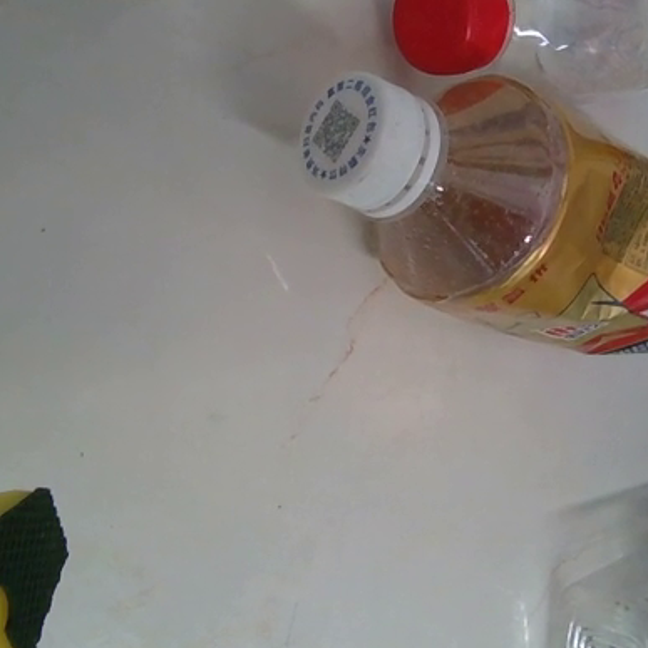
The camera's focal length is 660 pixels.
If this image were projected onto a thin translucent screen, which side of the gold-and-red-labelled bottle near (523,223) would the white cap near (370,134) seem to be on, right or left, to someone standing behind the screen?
right
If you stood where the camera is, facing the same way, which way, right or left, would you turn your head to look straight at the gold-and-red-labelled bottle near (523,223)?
right
